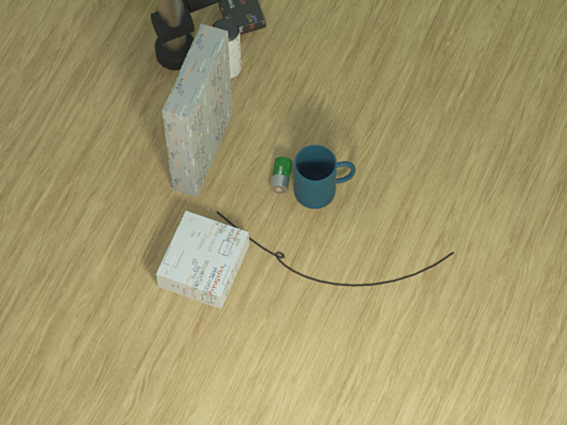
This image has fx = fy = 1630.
Seen from the camera, the battery @ column 281, row 174 lies at a depth of 10 feet.
From the viewpoint of this photo, the spot at column 287, row 168 is 10 feet away.
The spot at column 400, row 81 has a depth from the camera of 10 feet.
As the crow flies, the battery @ column 281, row 174 to the spot at column 400, row 81 is 1 foot.
The estimated depth of the box @ column 198, row 110 from the camera is 9 feet.
The scene depth at the spot at column 320, row 189 is 10 feet.
The range from the camera to the spot at column 71, row 30 is 10 feet.
The spot at column 412, row 363 appears at a camera distance of 9 feet.
